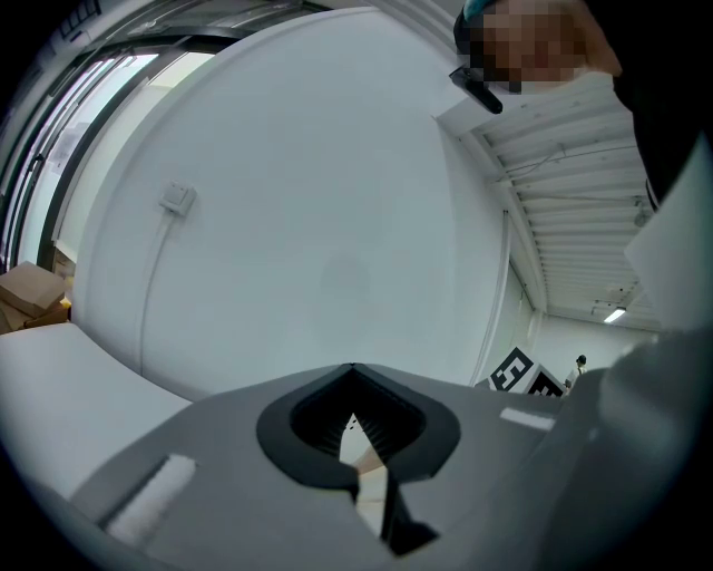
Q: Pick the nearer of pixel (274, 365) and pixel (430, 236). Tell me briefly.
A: Looks like pixel (274, 365).
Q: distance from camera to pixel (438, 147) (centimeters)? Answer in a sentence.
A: The camera is 77.1 cm from pixel (438, 147).
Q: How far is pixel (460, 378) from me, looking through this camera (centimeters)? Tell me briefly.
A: Looks like 102.8 cm.
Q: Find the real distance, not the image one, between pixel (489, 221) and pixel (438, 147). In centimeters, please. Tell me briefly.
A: About 73.0 cm, straight-line.
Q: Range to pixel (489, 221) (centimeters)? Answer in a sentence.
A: I'd say 109.2 cm.
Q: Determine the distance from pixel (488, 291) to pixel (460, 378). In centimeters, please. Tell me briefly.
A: Roughly 69.7 cm.
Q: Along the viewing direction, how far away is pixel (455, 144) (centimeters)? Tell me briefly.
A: Somewhere near 85.8 cm.
